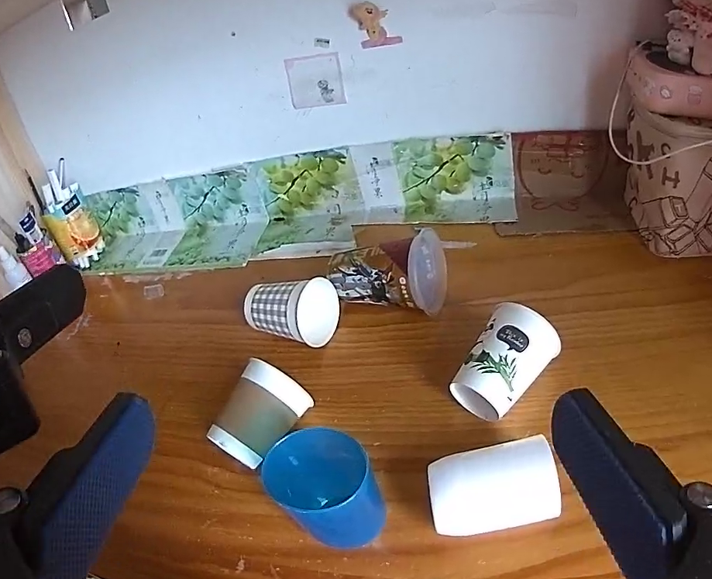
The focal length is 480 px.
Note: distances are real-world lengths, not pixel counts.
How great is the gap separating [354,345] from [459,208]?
258mm

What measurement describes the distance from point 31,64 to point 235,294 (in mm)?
523

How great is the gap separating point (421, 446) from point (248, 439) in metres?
0.146

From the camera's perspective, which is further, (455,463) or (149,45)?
(149,45)

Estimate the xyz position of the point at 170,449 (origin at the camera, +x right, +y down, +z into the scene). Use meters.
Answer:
(-0.186, 0.163, 0.439)

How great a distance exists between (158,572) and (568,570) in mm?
331

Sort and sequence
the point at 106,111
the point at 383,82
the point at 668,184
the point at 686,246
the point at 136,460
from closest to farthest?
the point at 136,460
the point at 668,184
the point at 686,246
the point at 383,82
the point at 106,111

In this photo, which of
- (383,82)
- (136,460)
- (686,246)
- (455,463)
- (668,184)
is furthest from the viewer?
(383,82)

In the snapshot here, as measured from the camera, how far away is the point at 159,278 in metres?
0.671

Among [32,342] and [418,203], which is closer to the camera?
[32,342]

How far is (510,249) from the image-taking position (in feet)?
1.817

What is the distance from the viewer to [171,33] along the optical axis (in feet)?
1.755

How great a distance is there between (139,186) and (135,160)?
4.9 centimetres

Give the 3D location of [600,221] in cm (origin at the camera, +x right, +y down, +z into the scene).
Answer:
(31.0, -8.2, 54.7)

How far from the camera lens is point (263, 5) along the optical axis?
498 mm

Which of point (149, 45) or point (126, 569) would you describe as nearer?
point (126, 569)

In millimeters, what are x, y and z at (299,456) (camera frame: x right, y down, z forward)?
(-39, 116, 318)

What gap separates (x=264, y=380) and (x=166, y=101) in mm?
446

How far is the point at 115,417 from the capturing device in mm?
96

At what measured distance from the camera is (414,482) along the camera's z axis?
0.369m

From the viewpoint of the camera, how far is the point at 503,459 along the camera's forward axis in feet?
1.018

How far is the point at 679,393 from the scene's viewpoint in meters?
0.356

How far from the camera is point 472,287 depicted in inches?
20.55
